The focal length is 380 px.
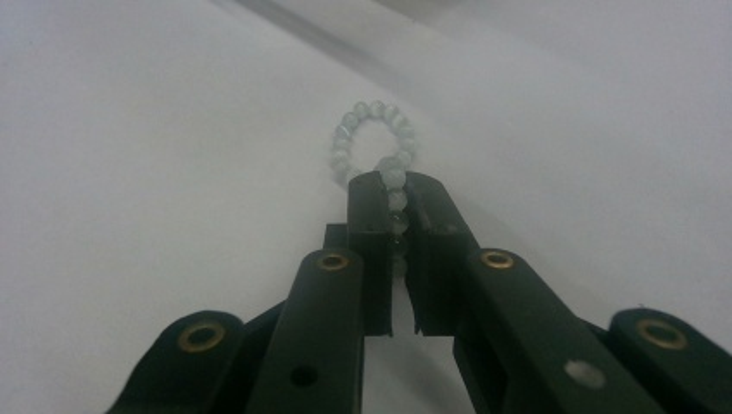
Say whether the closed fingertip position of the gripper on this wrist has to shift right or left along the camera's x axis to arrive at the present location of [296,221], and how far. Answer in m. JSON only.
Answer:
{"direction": "left", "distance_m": 0.031}

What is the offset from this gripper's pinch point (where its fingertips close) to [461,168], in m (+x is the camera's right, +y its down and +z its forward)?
(0.024, -0.020, 0.015)

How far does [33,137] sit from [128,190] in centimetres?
5.5

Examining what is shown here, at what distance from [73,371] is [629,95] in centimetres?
20.3

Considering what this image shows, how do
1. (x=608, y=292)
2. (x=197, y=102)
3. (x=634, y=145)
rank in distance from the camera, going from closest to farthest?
(x=608, y=292) < (x=634, y=145) < (x=197, y=102)

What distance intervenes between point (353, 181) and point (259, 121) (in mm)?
61

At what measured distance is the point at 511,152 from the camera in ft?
0.425

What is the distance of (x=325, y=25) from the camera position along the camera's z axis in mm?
168

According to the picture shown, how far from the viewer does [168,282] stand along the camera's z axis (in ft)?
0.378

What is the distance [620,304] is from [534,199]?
3.8 cm

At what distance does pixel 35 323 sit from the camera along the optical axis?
0.367ft

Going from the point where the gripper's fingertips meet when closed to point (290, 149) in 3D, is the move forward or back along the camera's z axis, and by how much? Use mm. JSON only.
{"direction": "forward", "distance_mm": 24}

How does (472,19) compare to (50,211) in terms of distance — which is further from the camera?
(472,19)

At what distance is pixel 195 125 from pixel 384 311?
109mm

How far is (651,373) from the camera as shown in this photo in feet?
0.170

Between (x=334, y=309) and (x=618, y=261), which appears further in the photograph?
(x=618, y=261)

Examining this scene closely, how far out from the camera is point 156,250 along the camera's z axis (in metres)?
0.120

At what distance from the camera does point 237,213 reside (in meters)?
0.125

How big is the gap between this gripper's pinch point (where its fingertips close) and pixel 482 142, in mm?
48

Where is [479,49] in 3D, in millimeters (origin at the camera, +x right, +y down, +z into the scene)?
(47, -65, 154)

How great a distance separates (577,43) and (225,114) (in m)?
0.144

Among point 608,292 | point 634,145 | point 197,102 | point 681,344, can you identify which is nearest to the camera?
point 681,344

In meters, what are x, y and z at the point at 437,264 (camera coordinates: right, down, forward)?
(0.015, 0.012, 0.079)

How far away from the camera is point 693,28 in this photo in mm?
152

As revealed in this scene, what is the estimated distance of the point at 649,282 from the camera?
0.106 m

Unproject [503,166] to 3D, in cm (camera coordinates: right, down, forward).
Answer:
(4.7, -1.4, 12.7)

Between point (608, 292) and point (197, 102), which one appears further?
point (197, 102)
